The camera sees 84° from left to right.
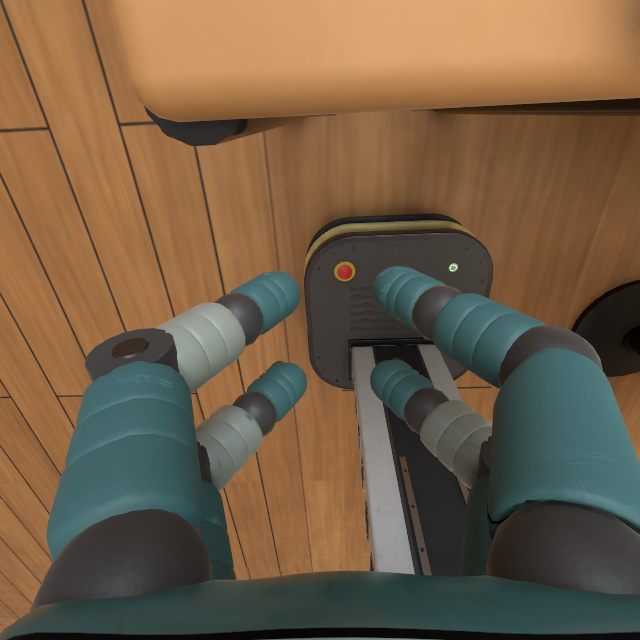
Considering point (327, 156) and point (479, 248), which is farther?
point (327, 156)

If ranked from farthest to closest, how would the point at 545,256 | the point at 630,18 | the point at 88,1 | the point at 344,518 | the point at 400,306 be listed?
the point at 344,518 > the point at 545,256 > the point at 88,1 > the point at 630,18 > the point at 400,306

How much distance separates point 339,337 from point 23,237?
96.9 centimetres

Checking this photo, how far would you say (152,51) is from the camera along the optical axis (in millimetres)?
163

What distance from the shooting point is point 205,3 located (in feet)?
0.506

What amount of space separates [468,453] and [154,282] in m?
1.159

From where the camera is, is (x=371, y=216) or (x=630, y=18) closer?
(x=630, y=18)

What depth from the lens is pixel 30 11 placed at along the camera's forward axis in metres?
0.780

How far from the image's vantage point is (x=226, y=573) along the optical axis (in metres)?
0.075

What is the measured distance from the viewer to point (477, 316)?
0.083 m

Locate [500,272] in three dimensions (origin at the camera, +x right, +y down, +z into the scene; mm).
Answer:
(539, -142, 1063)

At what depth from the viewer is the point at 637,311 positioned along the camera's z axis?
3.528 feet

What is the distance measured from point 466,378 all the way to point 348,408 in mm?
441

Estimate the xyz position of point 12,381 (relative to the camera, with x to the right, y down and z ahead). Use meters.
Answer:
(-1.140, 0.228, 1.319)

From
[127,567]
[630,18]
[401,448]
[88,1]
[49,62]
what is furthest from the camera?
[49,62]

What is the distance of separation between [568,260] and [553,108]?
0.797 meters

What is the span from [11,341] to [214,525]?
1.547 m

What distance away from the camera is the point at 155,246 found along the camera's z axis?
1.045 metres

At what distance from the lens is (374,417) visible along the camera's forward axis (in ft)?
2.235

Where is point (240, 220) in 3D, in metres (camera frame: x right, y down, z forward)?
(-0.224, -0.280, 1.001)

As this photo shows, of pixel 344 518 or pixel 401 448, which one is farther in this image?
pixel 344 518

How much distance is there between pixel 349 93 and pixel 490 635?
0.199 meters

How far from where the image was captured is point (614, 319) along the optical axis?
1094 mm
